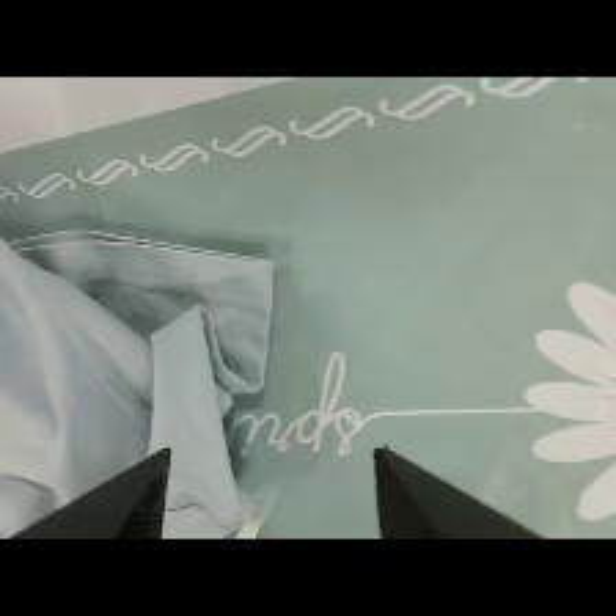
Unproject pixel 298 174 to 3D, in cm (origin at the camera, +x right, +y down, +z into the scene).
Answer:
(1.2, -6.7, 25.1)

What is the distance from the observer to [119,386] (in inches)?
11.16

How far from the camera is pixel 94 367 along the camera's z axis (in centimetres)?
28.0

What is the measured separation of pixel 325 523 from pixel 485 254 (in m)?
0.137

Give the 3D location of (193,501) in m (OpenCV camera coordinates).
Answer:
(-0.032, 0.069, 0.273)

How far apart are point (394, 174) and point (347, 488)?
0.133 metres

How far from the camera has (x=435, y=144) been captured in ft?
0.751

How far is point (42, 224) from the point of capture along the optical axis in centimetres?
30.7

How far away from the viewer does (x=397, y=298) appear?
9.74 inches

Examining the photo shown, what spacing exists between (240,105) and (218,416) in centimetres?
12.7

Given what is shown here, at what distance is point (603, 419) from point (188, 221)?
18.1 centimetres

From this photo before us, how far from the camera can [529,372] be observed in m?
0.234

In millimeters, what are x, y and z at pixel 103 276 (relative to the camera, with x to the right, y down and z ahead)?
(-78, -32, 298)

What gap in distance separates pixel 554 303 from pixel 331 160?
9.8cm

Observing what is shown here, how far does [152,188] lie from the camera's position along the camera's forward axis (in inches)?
10.95

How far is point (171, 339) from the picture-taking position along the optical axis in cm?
26.9

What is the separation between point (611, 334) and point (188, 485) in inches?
6.79

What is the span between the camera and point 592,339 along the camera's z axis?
0.223 meters
